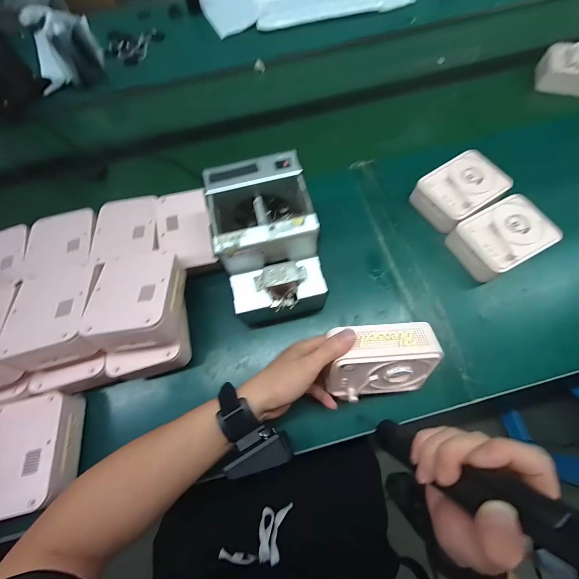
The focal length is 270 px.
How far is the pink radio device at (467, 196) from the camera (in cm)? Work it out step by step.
Endpoints: (421, 215), (494, 164)
Actual span ≈ 15.3 cm
Span in the image = √((494 − 421)² + (215 − 164)²) = 89 px
Depth = focal length × actual span / span in the image = 270 × 15.3 / 89 = 46.4 cm
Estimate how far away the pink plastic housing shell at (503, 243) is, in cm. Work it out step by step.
Endpoints: (458, 261), (542, 213)
Actual span ≈ 15.4 cm
Span in the image = √((542 − 458)² + (261 − 213)²) = 97 px
Depth = focal length × actual span / span in the image = 270 × 15.4 / 97 = 42.9 cm
